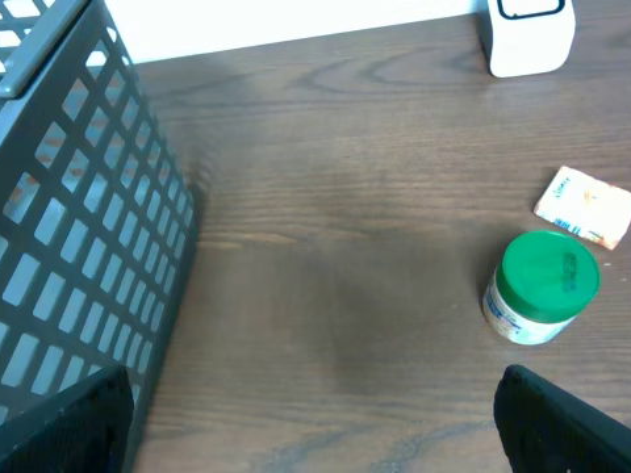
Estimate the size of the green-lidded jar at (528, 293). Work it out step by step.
Physical size ≈ 9.7 cm
Edge pixels: (494, 328), (580, 243)
Size in the image = √((580 − 494)² + (328 − 243)²) = 121 px
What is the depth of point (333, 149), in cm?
50.7
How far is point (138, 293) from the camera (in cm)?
34.1
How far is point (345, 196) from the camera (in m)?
0.47
